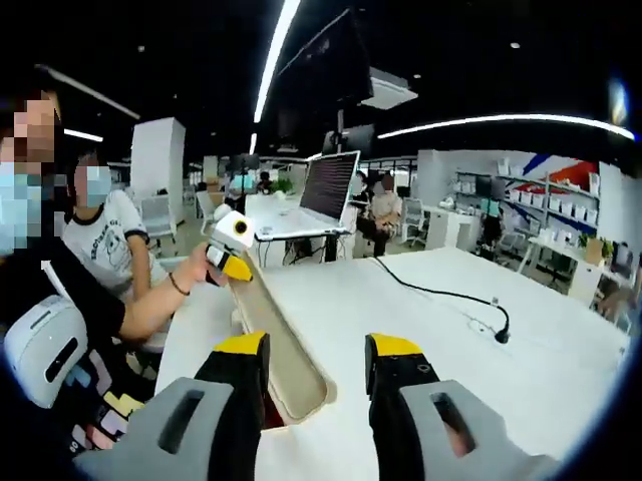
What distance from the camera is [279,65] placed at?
2250 mm

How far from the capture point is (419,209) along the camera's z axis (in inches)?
121.97

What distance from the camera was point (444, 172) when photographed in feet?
14.243

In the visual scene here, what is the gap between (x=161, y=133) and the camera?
2.795 meters

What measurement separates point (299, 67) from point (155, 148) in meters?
2.894

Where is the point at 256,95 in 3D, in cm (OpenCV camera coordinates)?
(-113.9, -265.1, 310.5)

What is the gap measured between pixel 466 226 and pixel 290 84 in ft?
12.116

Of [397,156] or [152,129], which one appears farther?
[397,156]

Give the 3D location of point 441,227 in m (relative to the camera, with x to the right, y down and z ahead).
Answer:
(1.774, -0.177, 2.685)

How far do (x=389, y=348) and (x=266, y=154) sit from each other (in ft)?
16.708

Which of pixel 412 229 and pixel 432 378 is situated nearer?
pixel 432 378

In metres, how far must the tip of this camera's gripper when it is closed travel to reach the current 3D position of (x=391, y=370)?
0.060

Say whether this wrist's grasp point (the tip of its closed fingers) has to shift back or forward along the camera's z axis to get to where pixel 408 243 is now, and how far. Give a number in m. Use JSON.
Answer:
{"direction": "forward", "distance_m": 3.105}

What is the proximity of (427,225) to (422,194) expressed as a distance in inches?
80.17

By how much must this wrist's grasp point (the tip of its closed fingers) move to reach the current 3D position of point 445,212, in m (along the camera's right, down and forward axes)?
(1.808, -0.446, 2.498)

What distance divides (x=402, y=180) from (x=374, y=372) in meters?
5.610

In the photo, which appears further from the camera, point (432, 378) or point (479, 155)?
point (479, 155)

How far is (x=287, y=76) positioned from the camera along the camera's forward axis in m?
2.498

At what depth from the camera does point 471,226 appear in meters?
2.916

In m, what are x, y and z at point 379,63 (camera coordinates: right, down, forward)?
(0.826, -2.391, 2.031)

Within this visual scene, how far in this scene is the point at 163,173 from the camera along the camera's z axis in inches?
116.94

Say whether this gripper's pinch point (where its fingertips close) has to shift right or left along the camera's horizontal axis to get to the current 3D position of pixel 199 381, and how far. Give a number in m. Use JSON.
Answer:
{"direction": "left", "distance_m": 0.054}

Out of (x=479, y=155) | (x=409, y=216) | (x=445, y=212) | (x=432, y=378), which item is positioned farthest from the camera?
(x=479, y=155)

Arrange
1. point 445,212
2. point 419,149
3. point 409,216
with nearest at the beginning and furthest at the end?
point 445,212
point 409,216
point 419,149

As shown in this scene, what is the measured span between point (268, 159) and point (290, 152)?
545 millimetres

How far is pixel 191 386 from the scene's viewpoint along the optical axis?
5.1 centimetres

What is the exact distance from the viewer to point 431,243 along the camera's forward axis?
9.253 feet
